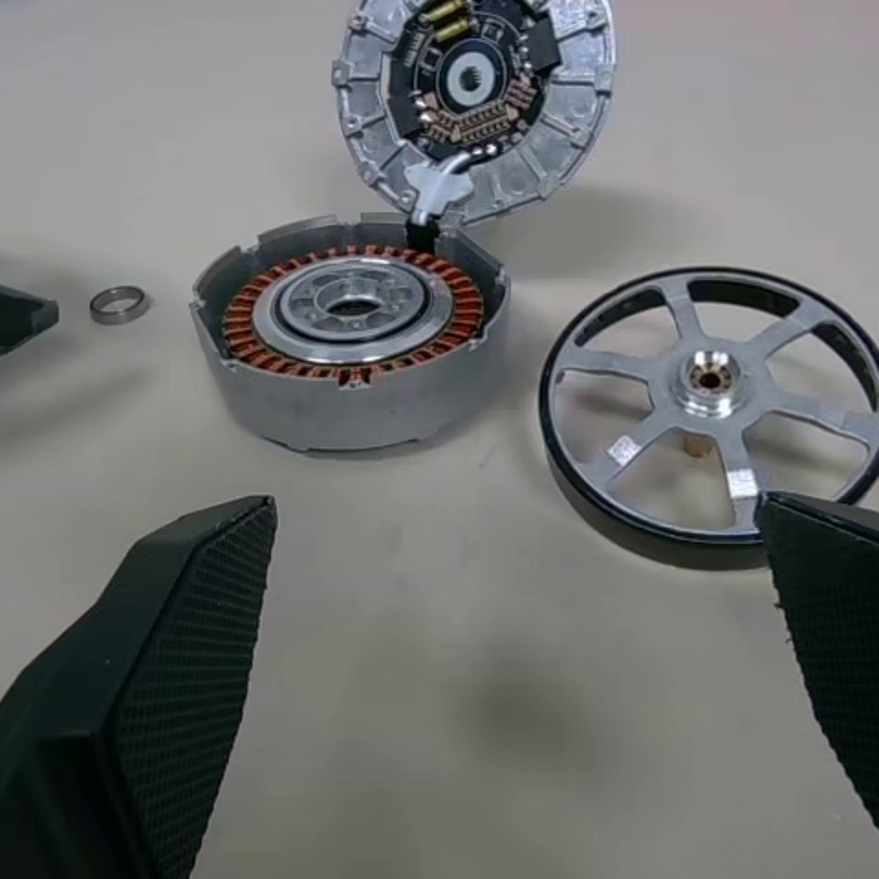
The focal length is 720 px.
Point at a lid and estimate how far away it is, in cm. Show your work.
Pixel: (475, 101)
Edges: (339, 114), (607, 114)
Size in pixels = 607 − 339 = 268 px
True size ≈ 8.9 cm
Distance = focal length × true size ÷ size in pixels = 720 × 8.9 ÷ 268 = 23.9 cm
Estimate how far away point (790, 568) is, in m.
0.093
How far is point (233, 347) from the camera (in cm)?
20.3
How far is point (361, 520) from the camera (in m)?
0.182
